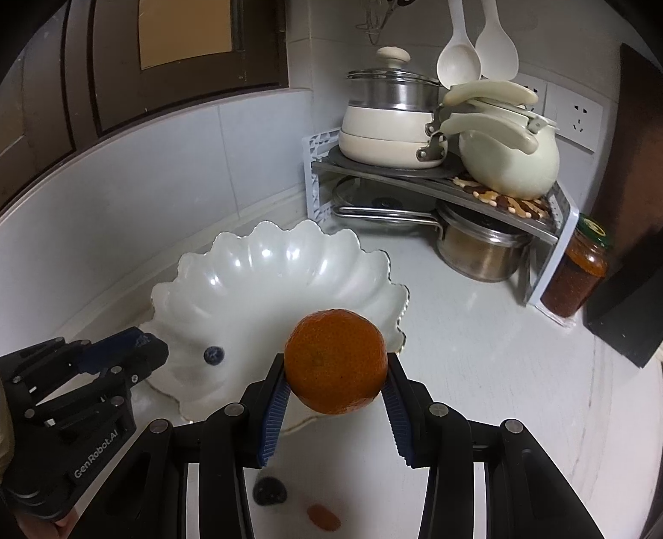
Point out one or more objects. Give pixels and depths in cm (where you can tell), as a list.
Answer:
- bowl (263, 260): 35.2 cm
- orange (336, 360): 9.0 cm
- dark fruit (270, 491): 14.6 cm
- jar (576, 273)
- reddish fruit (323, 516)
- black block (631, 303)

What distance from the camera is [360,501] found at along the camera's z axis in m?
0.153

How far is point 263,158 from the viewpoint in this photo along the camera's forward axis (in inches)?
15.86

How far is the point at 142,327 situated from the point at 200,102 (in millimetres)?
349

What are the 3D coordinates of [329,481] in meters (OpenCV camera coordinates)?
(-0.003, 0.177, 0.169)

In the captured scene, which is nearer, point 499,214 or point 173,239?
point 499,214

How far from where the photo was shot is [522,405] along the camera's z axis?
20.0cm

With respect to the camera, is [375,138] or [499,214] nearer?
[499,214]

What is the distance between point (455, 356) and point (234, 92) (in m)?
0.519

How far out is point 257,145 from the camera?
0.384 meters

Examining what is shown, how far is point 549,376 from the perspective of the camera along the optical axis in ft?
0.720

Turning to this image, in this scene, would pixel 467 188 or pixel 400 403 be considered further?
pixel 467 188

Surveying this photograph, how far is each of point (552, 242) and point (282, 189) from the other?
0.437 meters

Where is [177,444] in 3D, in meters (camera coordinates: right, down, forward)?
(-0.045, 0.049, 0.053)

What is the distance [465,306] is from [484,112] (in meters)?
0.261

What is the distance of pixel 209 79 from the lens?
12.28 inches

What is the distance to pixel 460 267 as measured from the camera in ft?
1.183

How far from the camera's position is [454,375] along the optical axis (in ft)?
0.797
